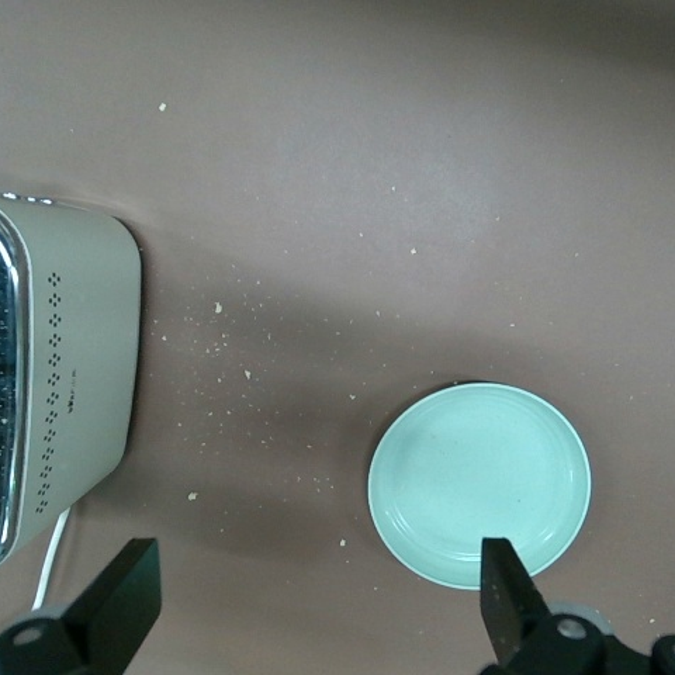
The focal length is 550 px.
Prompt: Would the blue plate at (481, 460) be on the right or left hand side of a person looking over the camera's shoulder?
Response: right

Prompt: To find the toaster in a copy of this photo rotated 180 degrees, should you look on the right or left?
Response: right

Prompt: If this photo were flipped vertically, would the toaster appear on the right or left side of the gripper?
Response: left

